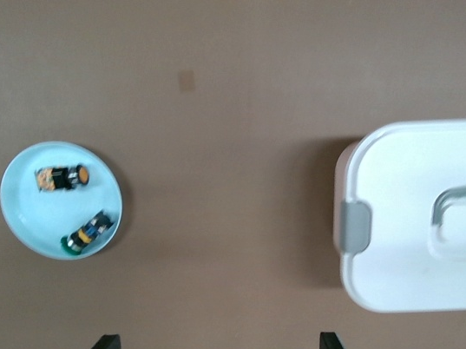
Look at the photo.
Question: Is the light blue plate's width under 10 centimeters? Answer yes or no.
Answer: no

